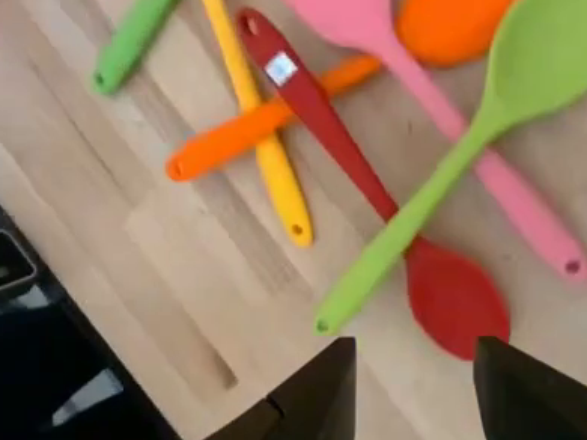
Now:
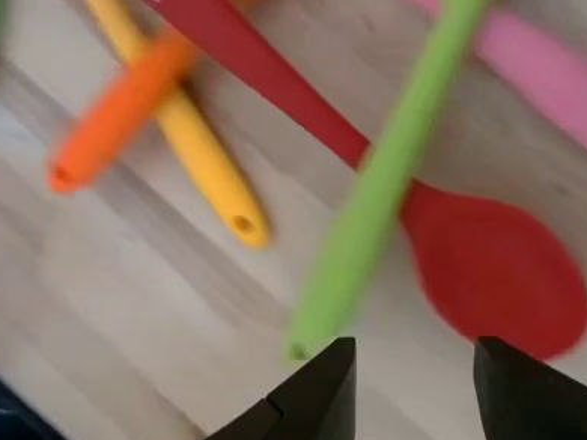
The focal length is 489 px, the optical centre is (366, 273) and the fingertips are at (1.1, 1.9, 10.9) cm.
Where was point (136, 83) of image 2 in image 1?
[246, 124]
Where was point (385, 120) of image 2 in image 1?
[409, 197]
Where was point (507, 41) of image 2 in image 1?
[493, 170]
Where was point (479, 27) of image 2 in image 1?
[478, 158]
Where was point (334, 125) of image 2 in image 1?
[377, 191]
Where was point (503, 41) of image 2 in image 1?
[490, 169]
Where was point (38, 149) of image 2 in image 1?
[155, 141]
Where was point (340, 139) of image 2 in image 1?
[380, 201]
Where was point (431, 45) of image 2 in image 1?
[447, 159]
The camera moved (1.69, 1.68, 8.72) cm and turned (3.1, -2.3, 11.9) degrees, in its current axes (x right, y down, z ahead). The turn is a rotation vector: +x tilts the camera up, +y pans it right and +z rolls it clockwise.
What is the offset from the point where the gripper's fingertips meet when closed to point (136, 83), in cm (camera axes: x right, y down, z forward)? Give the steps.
Same point in image 1: (246, 124)
Lens distortion: small
Without the rotation = (246, 124) rotated by (-3.1, 2.3, -11.9) degrees = (243, 179)
Parallax in x = 243 - 136 = 107 px
Pixels from centre = 243 - 366 = -123 px
Depth = (focal length * move right - pixels from centre * move ahead) / parallax = (489 * 1.69 - (-123) * 8.72) / 107 = (826.41 - (-1072.56)) / 107 = 1898.97 / 107 = 17.7 cm
Right of the camera ≈ -8.5 cm
Down from the camera ≈ -7.0 cm
Offset = (right, down, depth) - fingertips = (-8.5, -7.0, 17.7) - (1.1, 1.9, 10.9) = (-9.6, -8.9, 6.8) cm
Would the fingertips close on that exact spot? no
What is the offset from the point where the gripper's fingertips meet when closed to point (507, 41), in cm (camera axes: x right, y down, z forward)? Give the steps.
Same point in image 1: (493, 170)
Lens distortion: small
Without the rotation = (493, 170) rotated by (-3.1, 2.3, -11.9) degrees = (491, 170)
Parallax in y = 170 - 41 = 129 px
Pixels from centre = 170 - 273 = -103 px
Depth = (focal length * move down - pixels from centre * move ahead) / parallax = (489 * 1.68 - (-103) * 8.72) / 129 = (821.52 - (-898.16)) / 129 = 1719.68 / 129 = 13.3 cm
Right of the camera = (x - centre x) * depth / focal length = (507 - 366) * 13.3 / 489 = 3.8 cm
Down from the camera = (y - centre y) * depth / focal length = (41 - 273) * 13.3 / 489 = -6.3 cm
Offset = (right, down, depth) - fingertips = (3.8, -6.3, 13.3) - (1.1, 1.9, 10.9) = (2.7, -8.2, 2.4) cm
Would the fingertips close on that exact spot? no
